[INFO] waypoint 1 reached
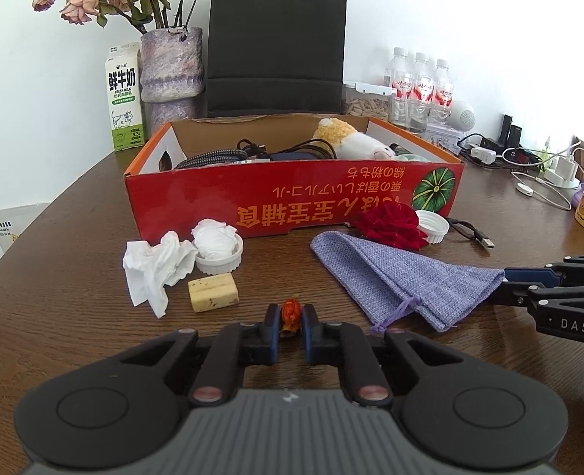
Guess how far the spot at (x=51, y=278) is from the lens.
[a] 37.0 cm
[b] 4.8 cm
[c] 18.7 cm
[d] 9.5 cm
c
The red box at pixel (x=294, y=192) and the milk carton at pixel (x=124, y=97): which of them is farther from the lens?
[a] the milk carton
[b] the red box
a
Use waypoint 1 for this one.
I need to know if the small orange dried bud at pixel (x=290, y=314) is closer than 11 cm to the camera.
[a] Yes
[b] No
b
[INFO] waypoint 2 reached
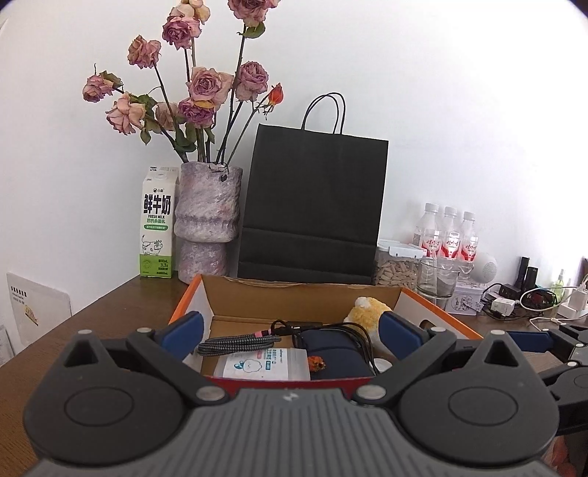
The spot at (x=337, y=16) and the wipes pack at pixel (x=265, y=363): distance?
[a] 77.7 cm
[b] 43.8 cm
a
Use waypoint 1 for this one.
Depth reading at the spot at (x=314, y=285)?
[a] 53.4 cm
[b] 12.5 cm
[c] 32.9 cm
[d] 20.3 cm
d
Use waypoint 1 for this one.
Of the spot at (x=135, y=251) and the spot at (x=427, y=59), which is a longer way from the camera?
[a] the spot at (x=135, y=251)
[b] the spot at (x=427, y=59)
b
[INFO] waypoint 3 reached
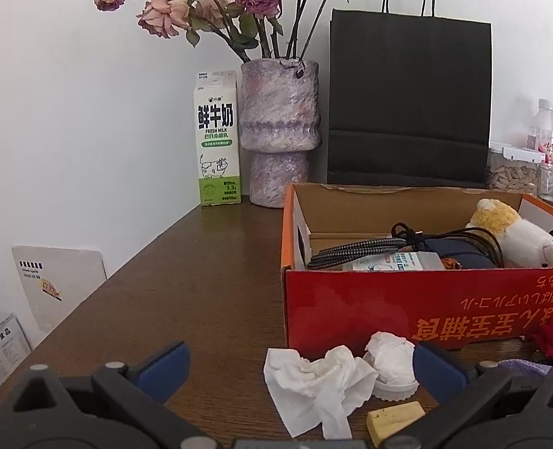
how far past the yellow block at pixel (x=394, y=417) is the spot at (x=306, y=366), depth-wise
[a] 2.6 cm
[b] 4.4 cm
b
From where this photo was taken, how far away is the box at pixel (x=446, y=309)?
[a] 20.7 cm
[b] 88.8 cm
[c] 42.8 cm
a
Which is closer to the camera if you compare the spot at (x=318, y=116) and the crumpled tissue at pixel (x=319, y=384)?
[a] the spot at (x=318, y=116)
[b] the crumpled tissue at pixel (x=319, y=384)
b
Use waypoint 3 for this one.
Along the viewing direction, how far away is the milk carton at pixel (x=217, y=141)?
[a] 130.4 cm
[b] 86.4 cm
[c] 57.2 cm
c
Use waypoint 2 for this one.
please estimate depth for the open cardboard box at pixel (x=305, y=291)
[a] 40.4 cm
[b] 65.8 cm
a
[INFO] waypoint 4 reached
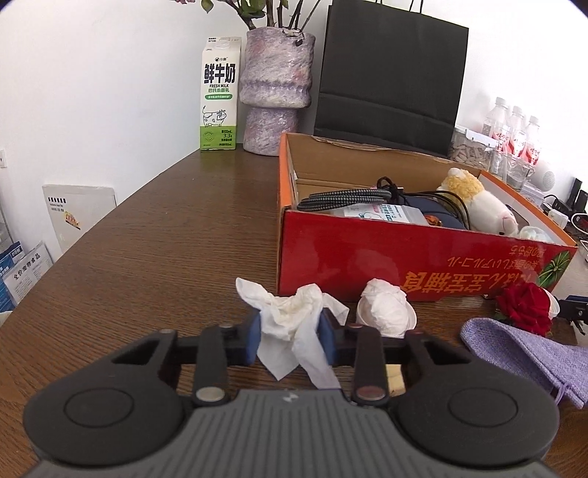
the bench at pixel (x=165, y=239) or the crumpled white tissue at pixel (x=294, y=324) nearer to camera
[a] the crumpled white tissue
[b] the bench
a
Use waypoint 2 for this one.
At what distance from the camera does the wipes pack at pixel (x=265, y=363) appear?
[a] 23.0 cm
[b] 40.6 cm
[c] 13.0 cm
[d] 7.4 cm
a
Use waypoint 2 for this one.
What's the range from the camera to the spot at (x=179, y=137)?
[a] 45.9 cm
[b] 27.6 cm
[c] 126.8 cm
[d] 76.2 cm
a
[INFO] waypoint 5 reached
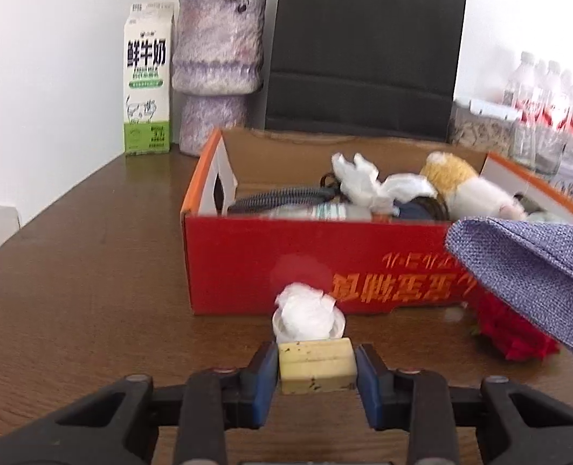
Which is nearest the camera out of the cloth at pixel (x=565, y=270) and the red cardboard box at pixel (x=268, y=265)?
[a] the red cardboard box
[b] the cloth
b
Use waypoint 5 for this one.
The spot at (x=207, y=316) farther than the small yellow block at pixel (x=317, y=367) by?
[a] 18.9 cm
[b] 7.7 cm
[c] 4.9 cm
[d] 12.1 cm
d
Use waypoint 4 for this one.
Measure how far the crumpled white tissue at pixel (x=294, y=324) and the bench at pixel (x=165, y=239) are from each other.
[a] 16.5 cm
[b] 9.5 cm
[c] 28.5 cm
a
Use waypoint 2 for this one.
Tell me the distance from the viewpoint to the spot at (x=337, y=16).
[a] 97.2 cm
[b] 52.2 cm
b
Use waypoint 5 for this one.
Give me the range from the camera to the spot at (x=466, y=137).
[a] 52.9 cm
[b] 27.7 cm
a
